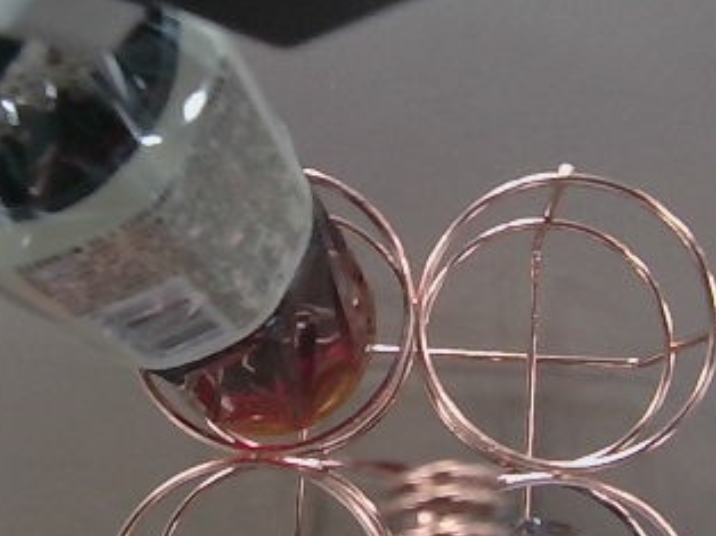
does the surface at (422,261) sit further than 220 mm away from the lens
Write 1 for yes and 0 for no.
1
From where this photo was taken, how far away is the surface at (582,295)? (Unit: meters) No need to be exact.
Roughly 0.43 m.
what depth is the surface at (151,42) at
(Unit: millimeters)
Roughly 151 mm.
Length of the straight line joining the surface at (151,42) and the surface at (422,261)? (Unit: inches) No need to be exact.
Roughly 12 in.
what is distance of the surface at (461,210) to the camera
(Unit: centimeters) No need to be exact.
Roughly 44 cm.
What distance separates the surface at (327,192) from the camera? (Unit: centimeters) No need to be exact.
Roughly 45 cm.
